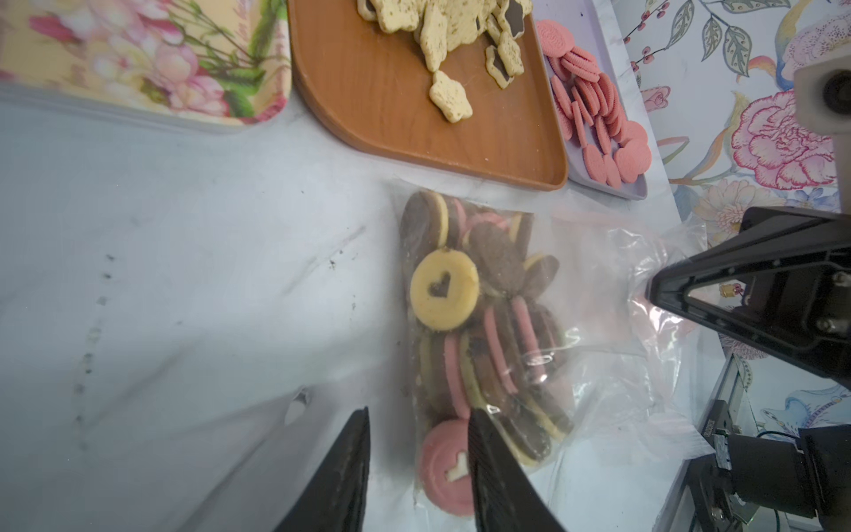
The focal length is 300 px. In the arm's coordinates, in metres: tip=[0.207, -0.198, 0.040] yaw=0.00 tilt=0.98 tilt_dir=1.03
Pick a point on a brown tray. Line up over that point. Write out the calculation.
Brown tray: at (361, 74)
Spot straight below the gripper: (376, 416)
Offset right in the image ≈ -0.019 m
Offset up in the image ≈ 0.147 m
Image right, in the arm's axes = (cos(yaw), sin(yaw)) = (cos(0.00), sin(0.00)) = (1.000, 0.000)
Image up, in the arm's axes = (-sin(yaw), cos(yaw)) = (0.000, 1.000)
Move = offset right · image right + offset up · image up = -0.019 · (1.000, 0.000) + 0.147 · (0.000, 1.000) = (-0.019, 0.147) m
Goal = tip + move = (0.207, -0.198) + (-0.019, 0.147) = (0.188, -0.051) m
Distance to move = √((-0.019)² + 0.147²) = 0.148 m
Already lined up (within 0.02 m)? 0.148 ≥ 0.02, so no
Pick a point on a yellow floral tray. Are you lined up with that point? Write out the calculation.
Yellow floral tray: at (193, 60)
Spot straight below the gripper: (376, 416)
Offset right in the image ≈ -0.080 m
Offset up in the image ≈ 0.113 m
Image right, in the arm's axes = (cos(yaw), sin(yaw)) = (cos(0.00), sin(0.00)) = (1.000, 0.000)
Image up, in the arm's axes = (-sin(yaw), cos(yaw)) = (0.000, 1.000)
Move = offset right · image right + offset up · image up = -0.080 · (1.000, 0.000) + 0.113 · (0.000, 1.000) = (-0.080, 0.113) m
Goal = tip + move = (0.207, -0.198) + (-0.080, 0.113) = (0.127, -0.085) m
Distance to move = √((-0.080)² + 0.113²) = 0.138 m
Lined up (within 0.02 m)? 0.138 ≥ 0.02, so no
